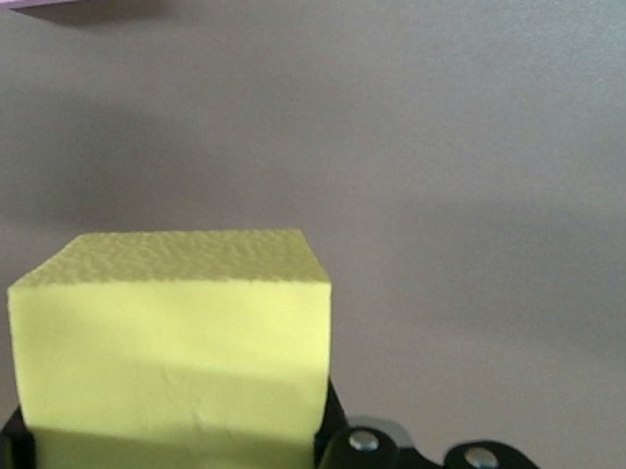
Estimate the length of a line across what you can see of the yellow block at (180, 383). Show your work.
Actual span ≈ 5.6 cm
Edge pixels: (18, 383), (326, 383)
Apparent span = 326 - 18 = 308 px
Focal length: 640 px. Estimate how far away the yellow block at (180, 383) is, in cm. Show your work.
Distance = focal length * actual span / apparent span = 640 * 5.6 / 308 = 11.6 cm
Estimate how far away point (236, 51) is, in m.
0.327
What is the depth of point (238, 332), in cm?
11.1
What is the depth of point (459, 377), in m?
0.346
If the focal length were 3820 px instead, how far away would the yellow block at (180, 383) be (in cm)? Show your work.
Distance = focal length * actual span / apparent span = 3820 * 5.6 / 308 = 69.5 cm
